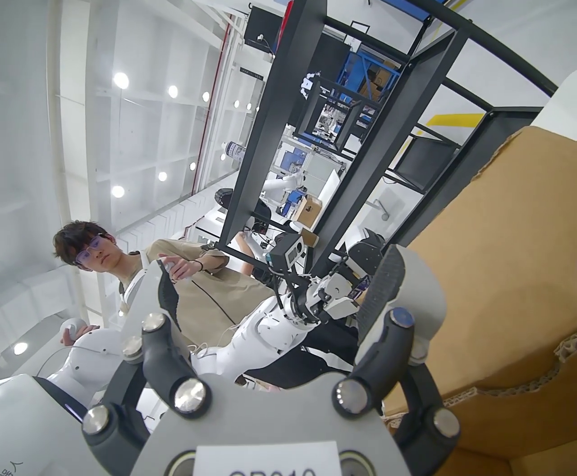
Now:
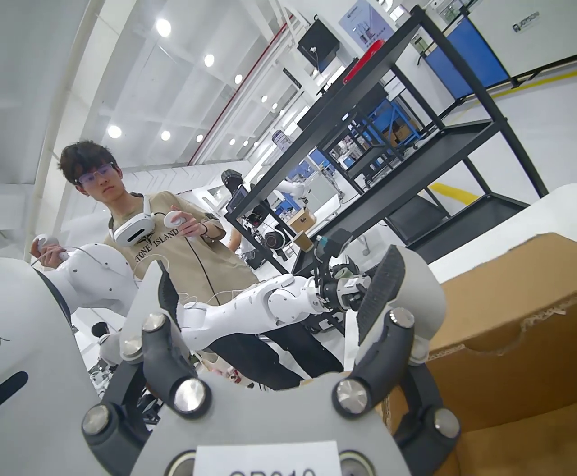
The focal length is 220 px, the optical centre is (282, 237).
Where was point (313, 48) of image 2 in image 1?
[259, 36]
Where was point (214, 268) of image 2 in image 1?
[226, 298]
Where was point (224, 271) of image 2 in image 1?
[237, 297]
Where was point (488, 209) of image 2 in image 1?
[496, 127]
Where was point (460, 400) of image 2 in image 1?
[497, 437]
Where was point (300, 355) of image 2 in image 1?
[347, 353]
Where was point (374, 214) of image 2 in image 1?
[362, 188]
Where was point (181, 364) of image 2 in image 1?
on the gripper
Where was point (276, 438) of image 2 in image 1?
on the gripper
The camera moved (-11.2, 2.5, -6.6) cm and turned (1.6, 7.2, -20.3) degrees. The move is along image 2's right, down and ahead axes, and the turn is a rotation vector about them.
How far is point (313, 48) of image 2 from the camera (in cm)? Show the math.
Match in image 1: (259, 36)
Lens distortion: too large to triangulate
Depth by eye ≈ 272.1 cm
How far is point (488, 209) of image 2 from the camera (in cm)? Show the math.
Match in image 1: (496, 127)
Lens distortion: too large to triangulate
Depth by eye ≈ 79.8 cm
